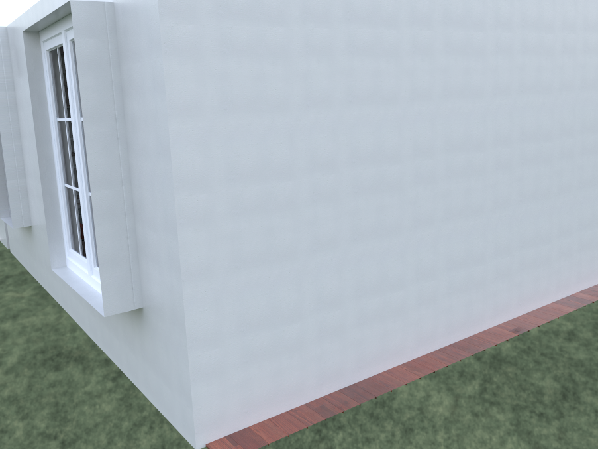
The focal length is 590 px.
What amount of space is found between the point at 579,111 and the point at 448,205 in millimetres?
1912

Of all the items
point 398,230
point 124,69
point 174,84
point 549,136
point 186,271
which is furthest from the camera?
point 549,136

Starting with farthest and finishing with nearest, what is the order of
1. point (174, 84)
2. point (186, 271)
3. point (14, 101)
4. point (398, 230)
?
point (14, 101), point (398, 230), point (186, 271), point (174, 84)

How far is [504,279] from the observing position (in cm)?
511

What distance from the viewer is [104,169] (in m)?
3.68

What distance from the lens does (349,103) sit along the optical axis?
3853mm

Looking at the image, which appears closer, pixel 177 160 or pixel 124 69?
pixel 177 160

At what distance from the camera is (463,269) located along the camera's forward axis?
4.77 metres

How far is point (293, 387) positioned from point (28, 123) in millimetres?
4282

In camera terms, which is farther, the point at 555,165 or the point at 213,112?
the point at 555,165

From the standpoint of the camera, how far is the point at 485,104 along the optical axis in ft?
15.3

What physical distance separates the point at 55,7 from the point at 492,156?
3.77m

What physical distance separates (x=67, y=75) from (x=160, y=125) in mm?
1412

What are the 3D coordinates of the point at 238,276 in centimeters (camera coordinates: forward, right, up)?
(355, -36, -31)

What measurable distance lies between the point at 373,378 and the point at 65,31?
3325 mm

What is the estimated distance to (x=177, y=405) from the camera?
3718mm

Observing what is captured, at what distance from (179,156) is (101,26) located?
106cm

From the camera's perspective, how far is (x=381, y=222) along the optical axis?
13.7 ft

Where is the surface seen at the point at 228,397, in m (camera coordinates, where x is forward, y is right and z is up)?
(3.64, -0.43, -1.05)

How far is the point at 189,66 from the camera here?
10.4 ft

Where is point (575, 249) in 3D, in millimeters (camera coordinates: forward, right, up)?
(5707, 2660, -233)

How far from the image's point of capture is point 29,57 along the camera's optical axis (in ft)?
15.3

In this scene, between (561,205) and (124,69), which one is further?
(561,205)
